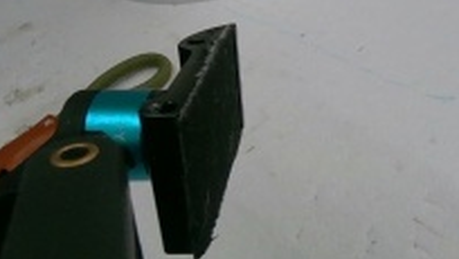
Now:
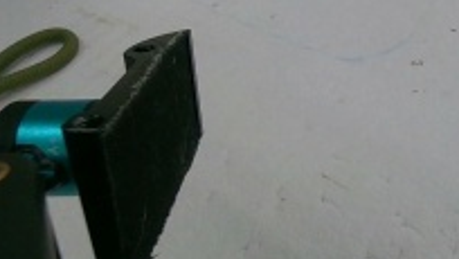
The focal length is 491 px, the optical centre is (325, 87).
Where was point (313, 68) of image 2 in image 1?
[403, 104]
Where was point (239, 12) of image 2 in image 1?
[326, 43]
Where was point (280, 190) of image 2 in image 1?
[370, 231]
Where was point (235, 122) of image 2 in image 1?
[323, 156]
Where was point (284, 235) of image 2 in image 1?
out of view
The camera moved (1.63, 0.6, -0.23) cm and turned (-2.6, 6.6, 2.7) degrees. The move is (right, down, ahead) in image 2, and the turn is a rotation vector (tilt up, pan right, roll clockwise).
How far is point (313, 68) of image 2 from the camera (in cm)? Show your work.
In image 1: (403, 104)
Lens distortion: small
With the camera's turn undone = (403, 104) rotated by (2.6, -6.6, -2.7) degrees = (346, 79)
Disparity in x = 346 − 313 = 33 px
Pixels from centre = 346 − 325 = 21 px
Depth = (focal length × move right − pixels from centre × move ahead) ÷ disparity = (491 × 1.63 − 21 × (-0.23)) ÷ 33 = (800.33 − (-4.83)) ÷ 33 = 805.16 ÷ 33 = 24.4 cm
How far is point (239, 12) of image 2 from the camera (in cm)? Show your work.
In image 1: (326, 43)
Lens distortion: small
With the camera's turn undone = (326, 43) rotated by (2.6, -6.6, -2.7) degrees = (266, 21)
Disparity in x = 266 − 239 = 27 px
Pixels from centre = 266 − 325 = -59 px
Depth = (focal length × move right − pixels from centre × move ahead) ÷ disparity = (491 × 1.63 − (-59) × (-0.23)) ÷ 27 = (800.33 − 13.57) ÷ 27 = 786.76 ÷ 27 = 29.1 cm
